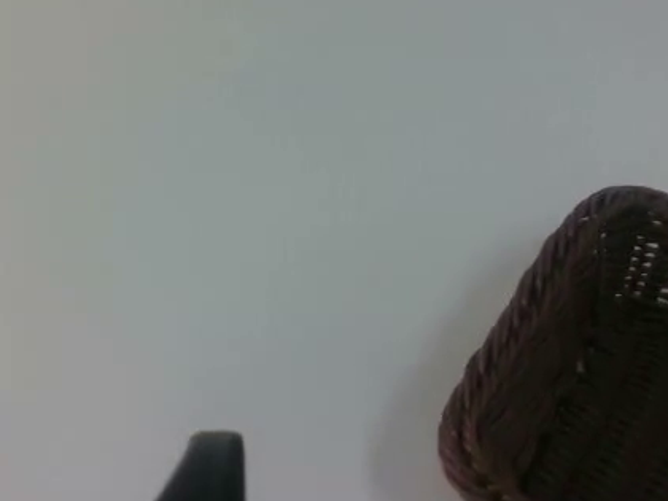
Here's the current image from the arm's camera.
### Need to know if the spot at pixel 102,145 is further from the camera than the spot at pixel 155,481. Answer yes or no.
Yes.

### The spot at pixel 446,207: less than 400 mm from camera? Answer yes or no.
No.

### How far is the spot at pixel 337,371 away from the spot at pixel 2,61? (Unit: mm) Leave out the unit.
302

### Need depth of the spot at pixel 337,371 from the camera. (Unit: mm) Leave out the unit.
481

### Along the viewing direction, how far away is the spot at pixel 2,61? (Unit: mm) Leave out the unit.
603

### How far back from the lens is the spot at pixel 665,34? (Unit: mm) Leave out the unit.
670

